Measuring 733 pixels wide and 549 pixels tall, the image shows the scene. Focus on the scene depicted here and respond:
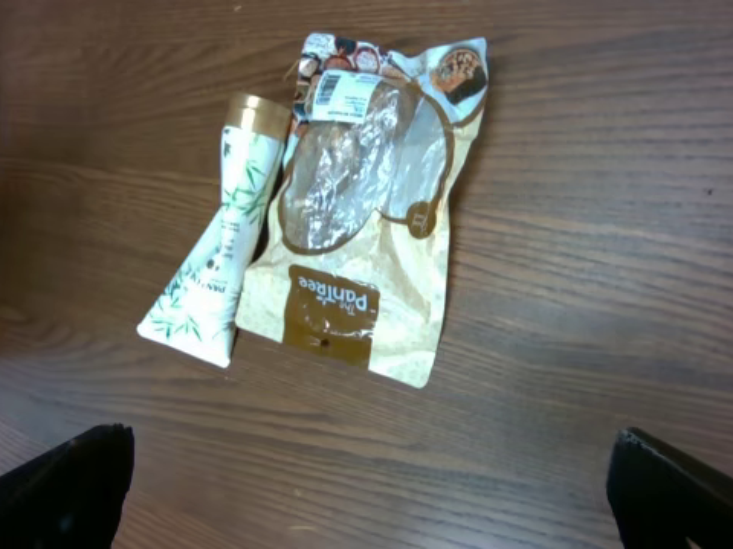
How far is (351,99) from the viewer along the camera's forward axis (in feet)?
1.11

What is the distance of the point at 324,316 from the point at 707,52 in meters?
0.28

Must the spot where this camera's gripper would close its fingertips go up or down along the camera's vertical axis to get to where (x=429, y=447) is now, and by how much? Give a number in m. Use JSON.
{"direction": "down", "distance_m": 0.083}

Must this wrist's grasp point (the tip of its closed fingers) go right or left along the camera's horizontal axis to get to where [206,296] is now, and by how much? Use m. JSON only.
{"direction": "left", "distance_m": 0.120}

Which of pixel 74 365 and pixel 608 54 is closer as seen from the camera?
pixel 608 54

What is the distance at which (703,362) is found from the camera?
0.902 feet

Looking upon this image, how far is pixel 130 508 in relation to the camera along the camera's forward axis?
44.5cm

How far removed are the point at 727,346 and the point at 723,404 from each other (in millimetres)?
32

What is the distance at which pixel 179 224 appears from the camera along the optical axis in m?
0.44

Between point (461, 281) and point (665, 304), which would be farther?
point (461, 281)

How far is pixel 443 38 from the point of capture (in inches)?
13.73

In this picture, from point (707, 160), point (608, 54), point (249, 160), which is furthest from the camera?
point (249, 160)

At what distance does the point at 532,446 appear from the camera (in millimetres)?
309

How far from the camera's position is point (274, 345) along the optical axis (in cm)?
39.2

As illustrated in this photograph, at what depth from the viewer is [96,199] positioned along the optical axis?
487mm

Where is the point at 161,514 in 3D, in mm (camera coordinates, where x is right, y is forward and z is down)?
(-179, 429, 210)

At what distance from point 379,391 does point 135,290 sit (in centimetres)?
25.6

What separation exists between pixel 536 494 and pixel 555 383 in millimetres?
70

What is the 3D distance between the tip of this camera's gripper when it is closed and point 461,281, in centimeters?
24.9

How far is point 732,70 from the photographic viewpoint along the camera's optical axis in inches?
10.90

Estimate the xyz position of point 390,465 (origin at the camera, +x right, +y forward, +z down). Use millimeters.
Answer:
(17, 347, 134)

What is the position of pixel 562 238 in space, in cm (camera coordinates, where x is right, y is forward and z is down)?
(12.3, 30.9, -2.2)

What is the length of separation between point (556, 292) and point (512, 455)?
0.352ft

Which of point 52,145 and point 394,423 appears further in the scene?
point 52,145

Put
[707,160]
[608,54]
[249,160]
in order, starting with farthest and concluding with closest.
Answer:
[249,160]
[608,54]
[707,160]

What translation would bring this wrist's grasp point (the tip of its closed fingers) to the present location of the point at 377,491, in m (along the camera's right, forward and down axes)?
(0.008, 0.254, 0.119)
